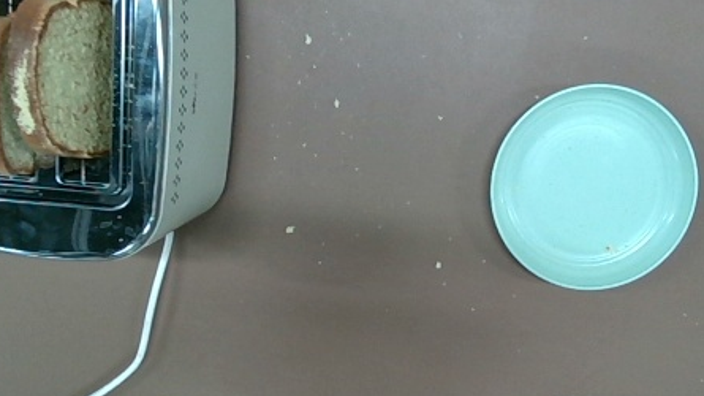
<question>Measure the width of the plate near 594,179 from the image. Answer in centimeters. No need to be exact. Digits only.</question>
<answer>20</answer>
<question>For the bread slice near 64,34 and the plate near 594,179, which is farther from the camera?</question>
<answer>plate</answer>
